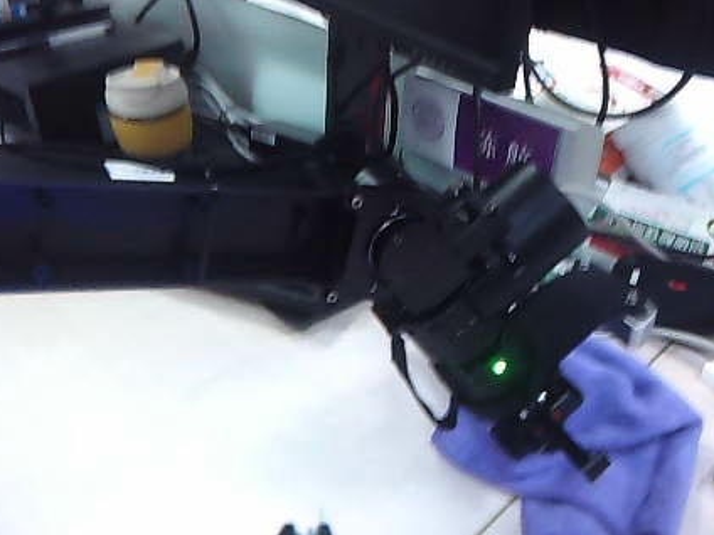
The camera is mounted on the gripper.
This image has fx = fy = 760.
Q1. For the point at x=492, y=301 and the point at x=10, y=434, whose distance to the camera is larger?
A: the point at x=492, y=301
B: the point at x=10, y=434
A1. B

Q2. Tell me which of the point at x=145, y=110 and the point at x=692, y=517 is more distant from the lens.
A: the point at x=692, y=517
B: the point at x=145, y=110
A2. B

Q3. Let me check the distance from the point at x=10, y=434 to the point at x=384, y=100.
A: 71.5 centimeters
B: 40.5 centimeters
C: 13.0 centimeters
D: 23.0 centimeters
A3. B

